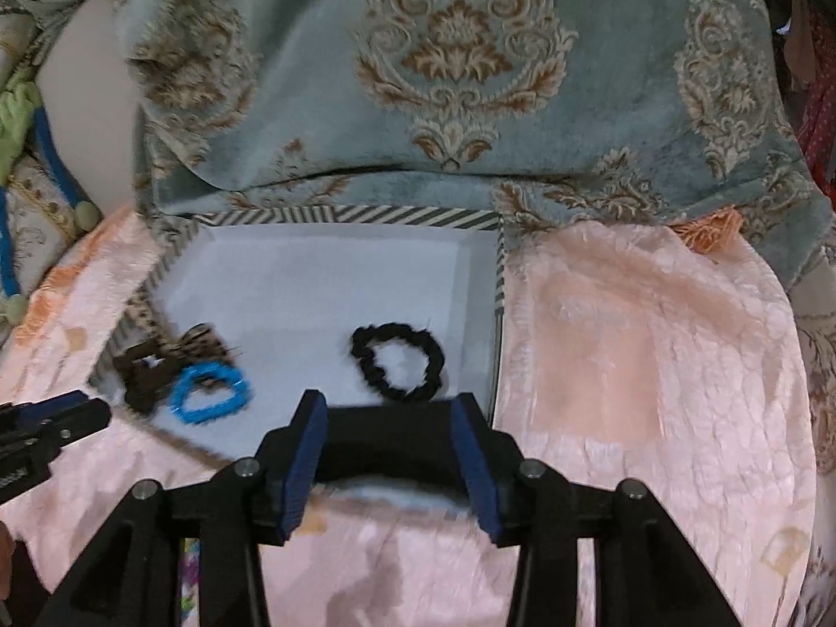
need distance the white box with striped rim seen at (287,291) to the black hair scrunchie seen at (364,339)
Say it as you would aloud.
ten centimetres

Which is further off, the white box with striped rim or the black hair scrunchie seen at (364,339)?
the white box with striped rim

